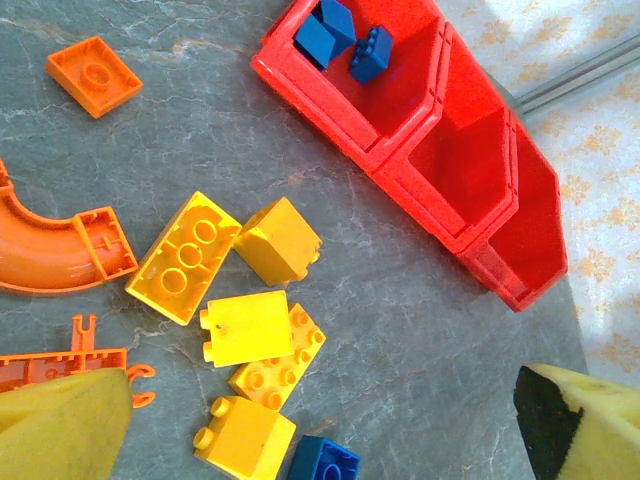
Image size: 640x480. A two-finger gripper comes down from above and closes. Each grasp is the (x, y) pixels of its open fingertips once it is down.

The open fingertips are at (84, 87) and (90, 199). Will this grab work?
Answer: No

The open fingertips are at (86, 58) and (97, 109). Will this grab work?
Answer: No

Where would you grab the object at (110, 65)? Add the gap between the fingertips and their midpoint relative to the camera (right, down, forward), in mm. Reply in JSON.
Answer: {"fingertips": [[49, 39], [134, 125]], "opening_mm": 55, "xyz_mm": [-117, -82, 206]}

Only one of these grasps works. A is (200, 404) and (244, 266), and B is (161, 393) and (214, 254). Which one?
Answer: A

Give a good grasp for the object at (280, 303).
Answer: [[236, 257], [236, 412]]

